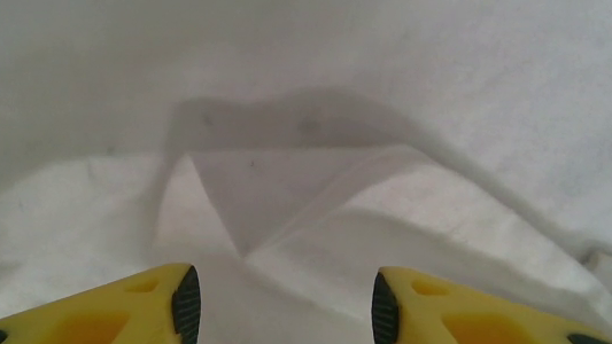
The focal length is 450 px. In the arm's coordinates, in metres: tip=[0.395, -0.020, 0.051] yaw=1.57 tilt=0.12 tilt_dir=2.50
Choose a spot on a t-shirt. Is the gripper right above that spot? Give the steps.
T-shirt: pixel (291, 16)
Going straight down, the gripper lands at: (277, 199)
Error right in the image ≈ 0.003 m
Error up in the image ≈ 0.051 m
Image right, in the arm's axes = (cos(yaw), sin(yaw)) = (cos(1.57), sin(1.57)) = (0.001, 1.000)
Image up, in the arm's axes = (-sin(yaw), cos(yaw)) = (-1.000, 0.001)
Move = error right · image right + error up · image up = 0.003 · (0.001, 1.000) + 0.051 · (-1.000, 0.001) = (-0.051, 0.003) m
Goal = tip + move = (0.395, -0.020) + (-0.051, 0.003) = (0.344, -0.017) m
Distance to move = √((-0.051)² + 0.003²) = 0.051 m
Lined up (within 0.02 m)? 0.051 ≥ 0.02, so no
